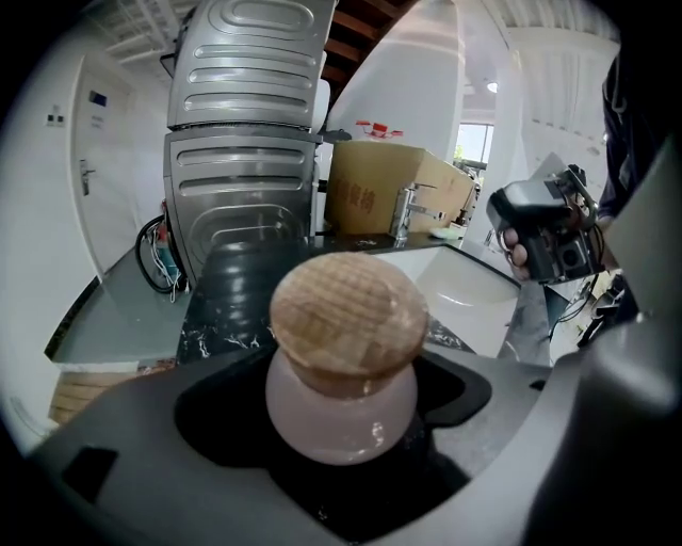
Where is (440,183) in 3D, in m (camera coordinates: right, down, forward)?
(0.367, -0.314, 0.487)

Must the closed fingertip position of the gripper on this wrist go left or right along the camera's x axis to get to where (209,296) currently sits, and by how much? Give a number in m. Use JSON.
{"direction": "left", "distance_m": 0.170}

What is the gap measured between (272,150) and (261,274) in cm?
45.6

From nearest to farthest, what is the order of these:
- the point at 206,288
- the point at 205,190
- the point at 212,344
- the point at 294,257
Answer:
the point at 212,344
the point at 206,288
the point at 294,257
the point at 205,190

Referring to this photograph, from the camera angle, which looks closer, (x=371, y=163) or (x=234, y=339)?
(x=234, y=339)

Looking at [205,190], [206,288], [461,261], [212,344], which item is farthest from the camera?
[461,261]

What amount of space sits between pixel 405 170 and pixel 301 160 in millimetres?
354

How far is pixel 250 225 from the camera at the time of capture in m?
0.52

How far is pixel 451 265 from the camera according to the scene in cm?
49.0

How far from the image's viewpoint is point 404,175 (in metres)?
0.45

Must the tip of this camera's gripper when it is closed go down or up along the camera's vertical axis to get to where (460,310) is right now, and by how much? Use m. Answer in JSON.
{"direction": "down", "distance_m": 0.062}

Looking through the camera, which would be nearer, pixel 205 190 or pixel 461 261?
pixel 205 190

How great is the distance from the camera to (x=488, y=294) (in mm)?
382

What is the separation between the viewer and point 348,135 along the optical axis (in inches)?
41.15

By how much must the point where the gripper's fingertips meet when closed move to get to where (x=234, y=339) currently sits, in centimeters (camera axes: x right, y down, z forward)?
(-10.7, 1.2, 1.9)

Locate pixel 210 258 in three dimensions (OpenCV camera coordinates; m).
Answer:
(-0.232, -0.021, 0.243)

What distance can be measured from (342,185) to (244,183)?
0.46 meters

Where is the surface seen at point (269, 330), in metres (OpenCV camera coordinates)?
(-0.070, 0.060, 0.147)

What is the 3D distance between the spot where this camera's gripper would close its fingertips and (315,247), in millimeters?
252

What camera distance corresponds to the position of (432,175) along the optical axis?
44.8 cm

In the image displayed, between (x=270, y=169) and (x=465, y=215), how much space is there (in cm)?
84.1

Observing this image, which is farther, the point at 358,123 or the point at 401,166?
the point at 358,123

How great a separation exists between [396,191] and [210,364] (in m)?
0.58

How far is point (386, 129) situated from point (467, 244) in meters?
0.61

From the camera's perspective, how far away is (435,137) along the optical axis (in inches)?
30.15

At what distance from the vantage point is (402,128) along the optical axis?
0.94m

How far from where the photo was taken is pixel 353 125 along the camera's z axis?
140.6 cm
